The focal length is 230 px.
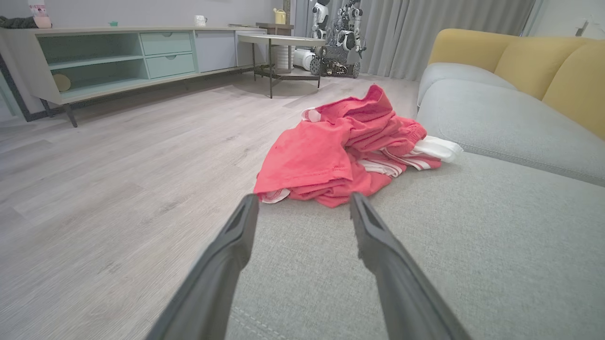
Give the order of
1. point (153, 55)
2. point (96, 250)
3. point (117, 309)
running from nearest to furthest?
point (117, 309) < point (96, 250) < point (153, 55)

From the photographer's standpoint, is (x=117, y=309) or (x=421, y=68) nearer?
(x=117, y=309)

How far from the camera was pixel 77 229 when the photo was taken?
69.4cm

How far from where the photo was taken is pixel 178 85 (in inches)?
87.46

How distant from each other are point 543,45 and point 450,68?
0.589 meters

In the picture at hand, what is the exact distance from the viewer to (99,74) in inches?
61.02

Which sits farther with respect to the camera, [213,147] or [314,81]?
[314,81]

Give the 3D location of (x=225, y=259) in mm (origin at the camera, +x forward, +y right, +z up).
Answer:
(73, -25, -25)

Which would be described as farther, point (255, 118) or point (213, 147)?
point (255, 118)

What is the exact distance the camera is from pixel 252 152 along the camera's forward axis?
118.3cm

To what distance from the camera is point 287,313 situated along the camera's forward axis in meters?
0.200

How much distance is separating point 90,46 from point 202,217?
1585 millimetres

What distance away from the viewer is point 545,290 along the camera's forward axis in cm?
20.3

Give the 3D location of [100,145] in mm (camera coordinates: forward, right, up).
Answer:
(1142, -1032, 177)

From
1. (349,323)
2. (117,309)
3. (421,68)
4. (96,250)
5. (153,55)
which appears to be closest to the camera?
(349,323)

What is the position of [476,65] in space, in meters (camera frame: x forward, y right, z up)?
(2.272, 1.769, 1.172)

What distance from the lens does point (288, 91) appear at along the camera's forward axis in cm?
225.7

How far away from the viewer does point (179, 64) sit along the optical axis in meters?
1.781

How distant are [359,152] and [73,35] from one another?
1.978m

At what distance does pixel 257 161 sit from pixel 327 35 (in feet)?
9.933

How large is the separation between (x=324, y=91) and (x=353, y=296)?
94.03 inches

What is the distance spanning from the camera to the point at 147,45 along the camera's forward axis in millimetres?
1518

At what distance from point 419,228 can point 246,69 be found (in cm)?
294.8
